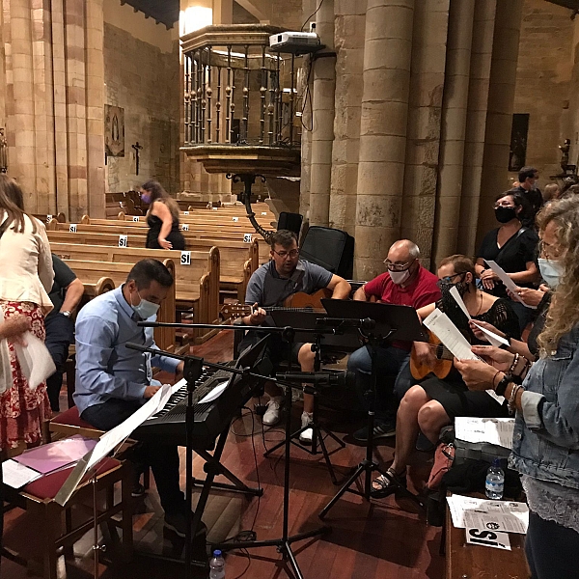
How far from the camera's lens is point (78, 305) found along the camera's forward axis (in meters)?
4.50

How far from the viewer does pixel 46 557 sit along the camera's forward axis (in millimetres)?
2271

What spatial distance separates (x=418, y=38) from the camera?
486 centimetres

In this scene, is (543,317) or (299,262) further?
(299,262)

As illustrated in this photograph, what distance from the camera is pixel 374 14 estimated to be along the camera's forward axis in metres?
4.73

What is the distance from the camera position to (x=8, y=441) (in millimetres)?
2787

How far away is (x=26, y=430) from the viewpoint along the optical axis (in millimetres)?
2842

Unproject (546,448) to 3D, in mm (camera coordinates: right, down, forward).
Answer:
(716, 442, 1613)

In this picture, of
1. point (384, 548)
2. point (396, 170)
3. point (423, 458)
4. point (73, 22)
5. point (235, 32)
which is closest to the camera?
point (384, 548)

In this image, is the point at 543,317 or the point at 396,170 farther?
the point at 396,170

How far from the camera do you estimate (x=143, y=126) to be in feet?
63.8

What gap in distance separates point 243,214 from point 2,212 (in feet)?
29.7

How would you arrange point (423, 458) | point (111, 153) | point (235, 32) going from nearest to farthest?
1. point (423, 458)
2. point (235, 32)
3. point (111, 153)

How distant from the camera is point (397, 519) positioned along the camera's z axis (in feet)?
10.5

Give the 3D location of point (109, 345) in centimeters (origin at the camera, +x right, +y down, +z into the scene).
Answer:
(-91, 28, 292)

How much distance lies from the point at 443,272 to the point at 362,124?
1.88m

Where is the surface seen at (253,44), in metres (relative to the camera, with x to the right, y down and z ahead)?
(-0.37, -2.50, 5.91)

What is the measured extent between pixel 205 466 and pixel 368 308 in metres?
1.19

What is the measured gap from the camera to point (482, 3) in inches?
196

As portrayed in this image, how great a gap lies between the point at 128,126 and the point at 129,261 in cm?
1384

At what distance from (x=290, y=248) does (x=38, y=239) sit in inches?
75.2

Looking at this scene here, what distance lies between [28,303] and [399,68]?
11.5 feet

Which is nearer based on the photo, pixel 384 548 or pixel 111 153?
pixel 384 548
